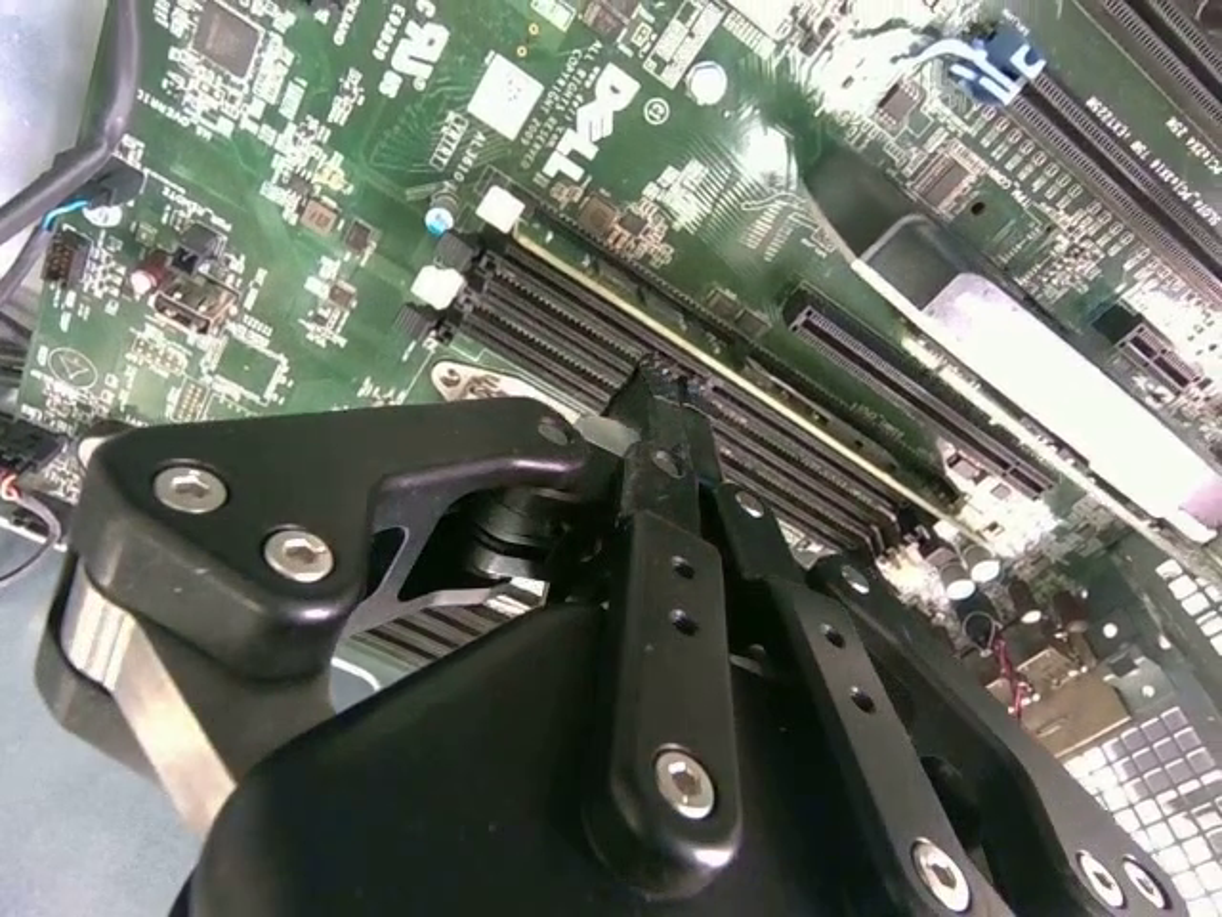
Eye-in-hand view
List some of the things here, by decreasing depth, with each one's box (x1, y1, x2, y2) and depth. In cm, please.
black cable: [0, 491, 63, 588]; 21.0 cm
perforated metal panel: [1065, 707, 1222, 915]; 20.3 cm
perforated metal panel: [1157, 560, 1222, 653]; 19.6 cm
black expansion slot: [462, 241, 899, 550]; 18.1 cm
black expansion slot: [787, 290, 1054, 497]; 17.6 cm
green motherboard: [21, 0, 1222, 588]; 17.2 cm
black expansion slot: [1006, 75, 1222, 308]; 15.0 cm
black cable: [0, 0, 141, 245]; 14.9 cm
blue connector: [916, 25, 1048, 107]; 14.2 cm

